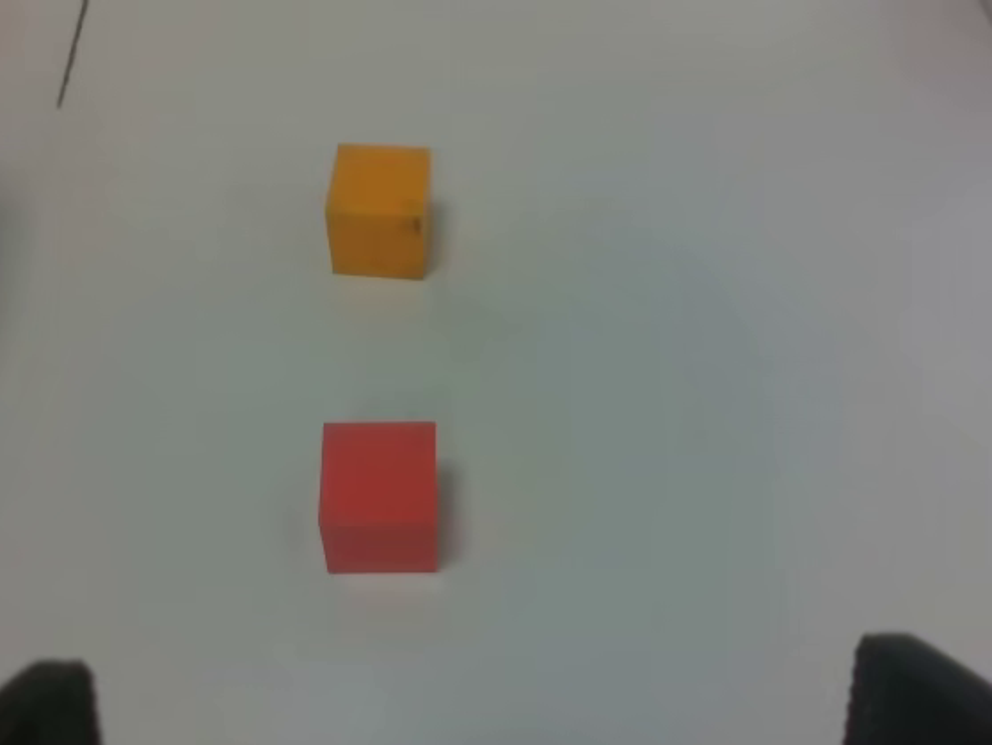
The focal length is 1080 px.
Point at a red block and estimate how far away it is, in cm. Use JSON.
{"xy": [377, 466], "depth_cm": 37.4}
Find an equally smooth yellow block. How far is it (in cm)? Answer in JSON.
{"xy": [377, 212], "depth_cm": 44.6}
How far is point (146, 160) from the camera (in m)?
0.52
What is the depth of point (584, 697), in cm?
36.6
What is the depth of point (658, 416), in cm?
43.5
